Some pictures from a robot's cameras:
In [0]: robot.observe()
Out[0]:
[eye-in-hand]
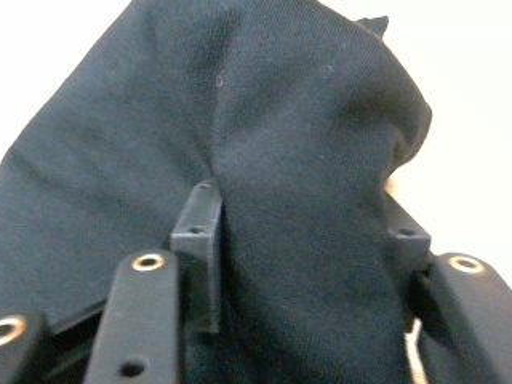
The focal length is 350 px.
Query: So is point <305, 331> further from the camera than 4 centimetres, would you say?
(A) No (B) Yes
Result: B
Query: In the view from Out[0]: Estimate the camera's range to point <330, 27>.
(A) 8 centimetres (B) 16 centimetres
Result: A
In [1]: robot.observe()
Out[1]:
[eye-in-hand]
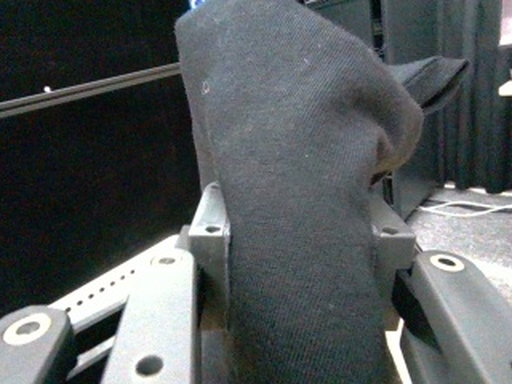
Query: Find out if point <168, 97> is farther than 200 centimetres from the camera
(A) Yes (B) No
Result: B
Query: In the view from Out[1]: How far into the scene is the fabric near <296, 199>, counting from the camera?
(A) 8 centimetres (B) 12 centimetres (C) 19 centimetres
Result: A
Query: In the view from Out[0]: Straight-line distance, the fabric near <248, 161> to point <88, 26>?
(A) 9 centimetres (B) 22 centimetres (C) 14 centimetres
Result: B
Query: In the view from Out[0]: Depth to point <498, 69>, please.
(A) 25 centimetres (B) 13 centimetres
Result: B
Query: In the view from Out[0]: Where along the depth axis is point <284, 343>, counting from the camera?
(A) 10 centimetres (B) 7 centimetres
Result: B
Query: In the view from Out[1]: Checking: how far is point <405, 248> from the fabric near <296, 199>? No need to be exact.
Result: 3 centimetres
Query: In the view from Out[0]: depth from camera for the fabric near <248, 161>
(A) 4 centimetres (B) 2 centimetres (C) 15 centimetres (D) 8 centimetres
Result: D
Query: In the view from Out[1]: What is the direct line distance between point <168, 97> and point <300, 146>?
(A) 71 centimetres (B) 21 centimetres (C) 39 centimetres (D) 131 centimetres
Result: D
